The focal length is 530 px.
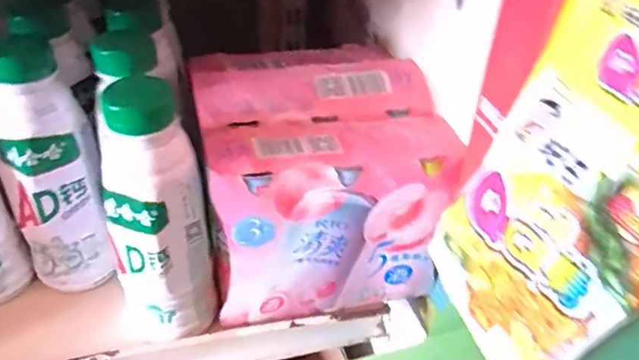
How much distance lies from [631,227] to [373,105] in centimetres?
24.4

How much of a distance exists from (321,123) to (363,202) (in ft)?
0.212

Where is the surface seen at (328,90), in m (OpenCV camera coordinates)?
(0.007, -0.066, 0.386)

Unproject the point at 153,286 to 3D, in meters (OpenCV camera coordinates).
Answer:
(-0.109, 0.070, 0.345)

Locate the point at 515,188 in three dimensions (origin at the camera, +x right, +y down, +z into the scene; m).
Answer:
(0.076, 0.003, 0.205)

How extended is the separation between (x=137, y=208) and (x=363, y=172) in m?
0.139

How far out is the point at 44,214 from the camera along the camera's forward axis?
0.362m

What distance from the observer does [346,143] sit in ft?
1.160

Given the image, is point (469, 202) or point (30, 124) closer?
point (469, 202)

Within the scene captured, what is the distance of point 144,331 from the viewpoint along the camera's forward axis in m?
0.368

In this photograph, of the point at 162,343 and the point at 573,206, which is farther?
the point at 162,343

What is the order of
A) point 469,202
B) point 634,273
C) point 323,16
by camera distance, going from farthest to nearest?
point 323,16, point 469,202, point 634,273

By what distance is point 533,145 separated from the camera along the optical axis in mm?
201

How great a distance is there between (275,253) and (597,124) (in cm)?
22.7

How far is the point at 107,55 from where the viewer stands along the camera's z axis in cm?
32.6

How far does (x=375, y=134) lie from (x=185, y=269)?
15.7cm

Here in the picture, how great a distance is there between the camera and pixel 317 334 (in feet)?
1.369

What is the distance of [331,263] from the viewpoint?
1.234 ft

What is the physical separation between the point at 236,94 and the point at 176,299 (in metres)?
0.146

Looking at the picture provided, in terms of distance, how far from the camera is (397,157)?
0.347m

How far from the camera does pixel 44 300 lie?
0.411 meters

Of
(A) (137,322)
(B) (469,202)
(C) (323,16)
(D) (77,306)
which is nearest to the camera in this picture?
(B) (469,202)

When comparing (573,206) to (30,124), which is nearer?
(573,206)
